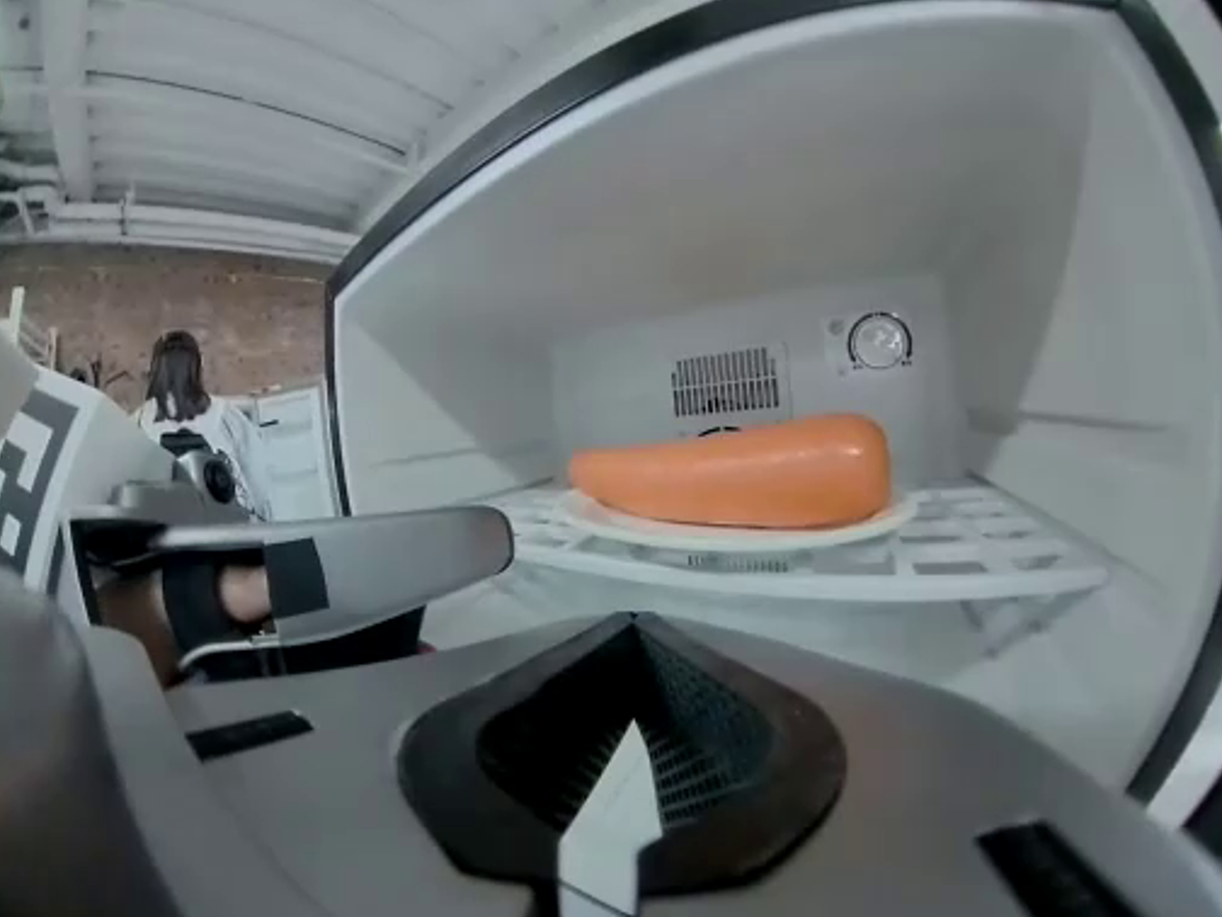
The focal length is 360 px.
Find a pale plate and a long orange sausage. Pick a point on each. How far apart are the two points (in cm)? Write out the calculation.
Pale plate: at (747, 537), depth ≈ 14.8 cm
Long orange sausage: at (731, 471), depth ≈ 15.4 cm
Offset in the image plane ≈ 2.8 cm
Depth offset = 15.4 − 14.8 = 0.6 cm
Distance = √(offset in the image plane² + depth offset²) = √(2.8² + 0.6²) = 2.9 cm
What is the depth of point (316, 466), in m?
1.381
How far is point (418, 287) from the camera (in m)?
0.190
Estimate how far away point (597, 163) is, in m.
0.115
